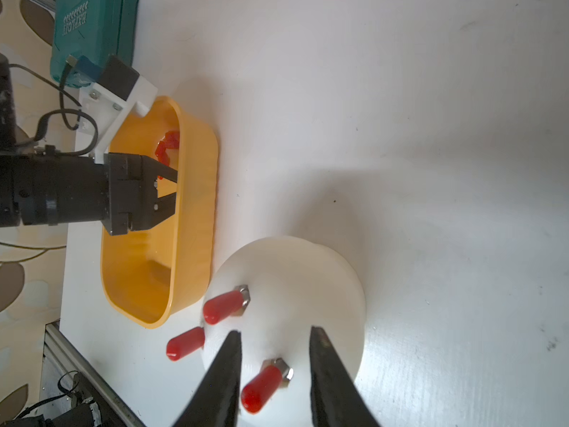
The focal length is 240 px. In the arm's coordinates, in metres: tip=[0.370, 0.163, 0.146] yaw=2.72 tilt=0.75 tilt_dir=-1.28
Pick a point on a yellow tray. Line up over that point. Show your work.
Yellow tray: pixel (155, 262)
Going straight down, the gripper lands at: (318, 309)
Error right in the picture ≈ -0.306 m
Error up in the picture ≈ -0.007 m, after correcting for the viewing angle (in raw pixels, the point is above the landing spot)
Picture right, in the arm's axes = (cos(yaw), sin(yaw)) = (cos(2.72), sin(2.72)) = (-0.912, 0.409)
Picture up, in the arm's axes = (-sin(yaw), cos(yaw)) = (-0.409, -0.912)
Move = error right * picture right + error up * picture up = -0.306 * (-0.912, 0.409) + (-0.007) * (-0.409, -0.912) = (0.282, -0.119) m
Target = tip + move = (0.370, 0.163) + (0.282, -0.119) = (0.652, 0.044) m
Length of the move = sqrt(0.282^2 + (-0.119)^2) = 0.306 m
Lined up before the move (within 0.02 m)? 0.306 >= 0.02, so no
